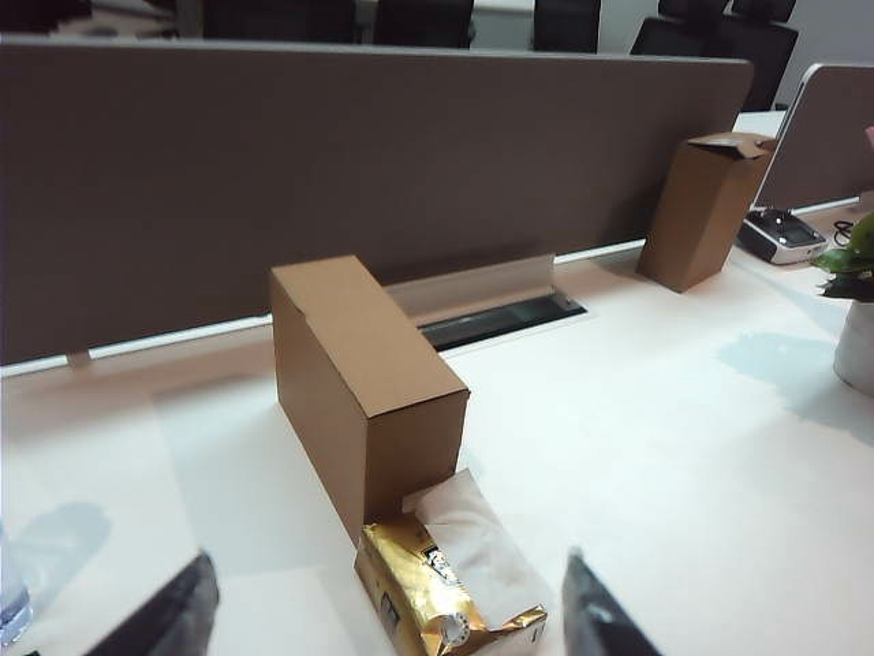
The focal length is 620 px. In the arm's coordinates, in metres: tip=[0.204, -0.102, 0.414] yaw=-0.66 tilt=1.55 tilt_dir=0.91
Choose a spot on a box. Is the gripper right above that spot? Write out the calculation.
Box: pixel (363, 384)
Where the gripper would land: below the picture
Error right in the picture: about -0.045 m
Error up in the picture: about 0.336 m
Picture right, in the arm's axes = (cos(yaw), sin(yaw)) = (cos(-0.66), sin(-0.66)) = (0.790, -0.613)
Picture up, in the arm's axes = (-sin(yaw), cos(yaw)) = (0.613, 0.790)
Move = error right * picture right + error up * picture up = -0.045 * (0.790, -0.613) + 0.336 * (0.613, 0.790) = (0.170, 0.293) m
New position = tip + move = (0.204, -0.102) + (0.170, 0.293) = (0.374, 0.191) m
Distance to move = sqrt(0.170^2 + 0.293^2) = 0.339 m
Lined up (within 0.02 m)? 0.339 >= 0.02, so no
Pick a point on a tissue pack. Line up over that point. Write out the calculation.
Tissue pack: pixel (445, 581)
Where the gripper would land: below the picture
Error right in the picture: about 0.029 m
Error up in the picture: about 0.253 m
Picture right, in the arm's axes = (cos(yaw), sin(yaw)) = (cos(-0.66), sin(-0.66)) = (0.790, -0.613)
Picture up, in the arm's axes = (-sin(yaw), cos(yaw)) = (0.613, 0.790)
Move = error right * picture right + error up * picture up = 0.029 * (0.790, -0.613) + 0.253 * (0.613, 0.790) = (0.178, 0.182) m
New position = tip + move = (0.204, -0.102) + (0.178, 0.182) = (0.382, 0.080) m
Distance to move = sqrt(0.178^2 + 0.182^2) = 0.255 m
Lined up to begin with (within 0.02 m)? 0.255 >= 0.02, so no
